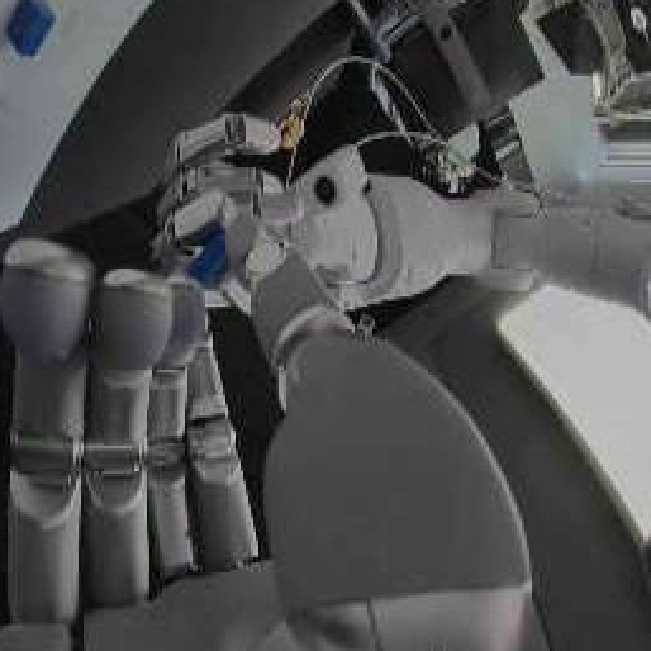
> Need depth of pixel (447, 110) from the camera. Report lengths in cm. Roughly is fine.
Estimated at 111 centimetres.
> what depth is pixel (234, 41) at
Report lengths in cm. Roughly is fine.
Depth: 38 centimetres.
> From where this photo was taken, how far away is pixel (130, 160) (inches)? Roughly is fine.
That's 17 inches.
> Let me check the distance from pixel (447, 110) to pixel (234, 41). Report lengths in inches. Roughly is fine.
~38 inches
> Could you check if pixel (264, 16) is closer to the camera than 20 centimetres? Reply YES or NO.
NO
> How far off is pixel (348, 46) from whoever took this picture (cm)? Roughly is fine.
Looks like 123 centimetres.
